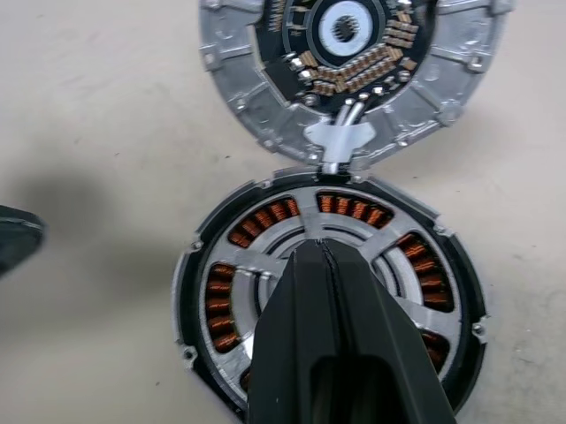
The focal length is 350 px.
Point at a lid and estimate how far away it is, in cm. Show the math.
Position in the image: (334, 83)
Edge pixels: (217, 86), (475, 86)
Size in the image = 475 - 217 = 258 px
Actual size ≈ 8.4 cm
Distance = focal length · actual size / size in the image = 350 · 8.4 / 258 = 11.4 cm
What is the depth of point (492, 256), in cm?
13.9
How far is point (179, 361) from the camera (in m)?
0.120
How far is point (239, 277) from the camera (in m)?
0.111
